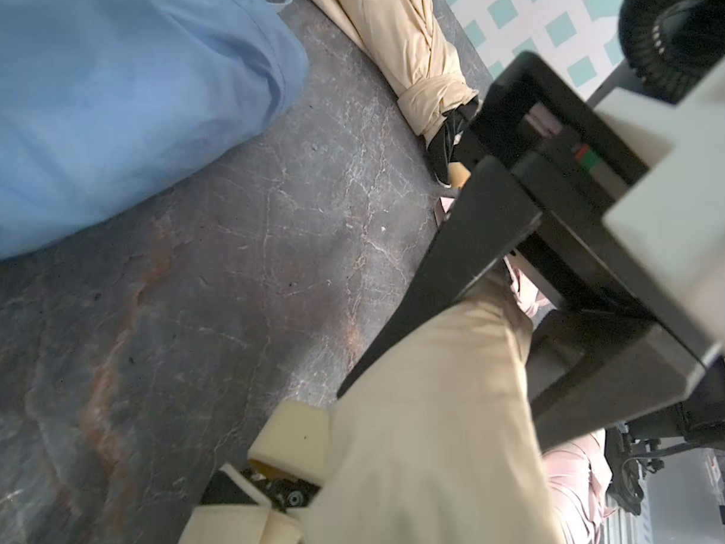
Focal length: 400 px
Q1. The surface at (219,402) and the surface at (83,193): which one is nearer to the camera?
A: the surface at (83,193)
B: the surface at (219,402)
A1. A

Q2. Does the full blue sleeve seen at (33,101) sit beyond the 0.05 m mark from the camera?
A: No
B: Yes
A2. B

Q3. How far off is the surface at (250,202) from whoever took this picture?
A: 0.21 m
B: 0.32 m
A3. A

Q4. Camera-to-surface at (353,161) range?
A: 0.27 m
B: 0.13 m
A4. A

